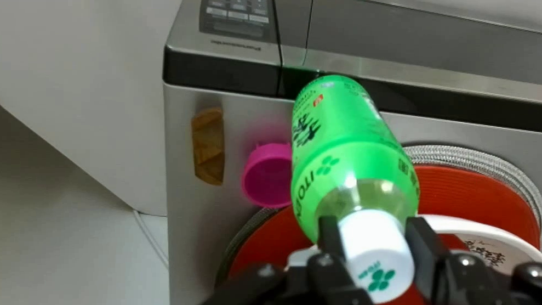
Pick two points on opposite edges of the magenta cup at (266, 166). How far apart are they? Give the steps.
Actual size ≈ 5.6 cm
Edges: (265, 206), (267, 143)
Apparent size = √((267 − 265)² + (206 − 143)²) = 63 px
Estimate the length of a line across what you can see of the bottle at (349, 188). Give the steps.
Actual size ≈ 6.2 cm
Edges: (291, 188), (418, 190)
Apparent size = √((418 − 291)² + (190 − 188)²) = 127 px
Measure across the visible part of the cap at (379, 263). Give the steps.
Actual size ≈ 3.8 cm
Edges: (364, 209), (390, 300)
Apparent size = √((390 − 364)² + (300 − 209)²) = 95 px
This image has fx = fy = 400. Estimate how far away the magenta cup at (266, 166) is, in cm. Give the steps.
Distance from the camera = focal length × actual size / apparent size = 400 × 5.6 / 63 = 35.6 cm
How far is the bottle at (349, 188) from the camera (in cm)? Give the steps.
Distance from the camera = focal length × actual size / apparent size = 400 × 6.2 / 127 = 19.5 cm
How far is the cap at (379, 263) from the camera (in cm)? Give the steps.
Distance from the camera = focal length × actual size / apparent size = 400 × 3.8 / 95 = 16.0 cm
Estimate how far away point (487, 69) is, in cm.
41.3
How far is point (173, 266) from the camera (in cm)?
45.6
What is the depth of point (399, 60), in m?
0.38
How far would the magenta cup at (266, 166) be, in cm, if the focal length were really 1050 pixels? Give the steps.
Distance from the camera = focal length × actual size / apparent size = 1050 × 5.6 / 63 = 93.3 cm
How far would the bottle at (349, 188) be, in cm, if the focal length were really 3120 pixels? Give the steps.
Distance from the camera = focal length × actual size / apparent size = 3120 × 6.2 / 127 = 152.3 cm
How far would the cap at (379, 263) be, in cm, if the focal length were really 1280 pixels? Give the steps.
Distance from the camera = focal length × actual size / apparent size = 1280 × 3.8 / 95 = 51.2 cm
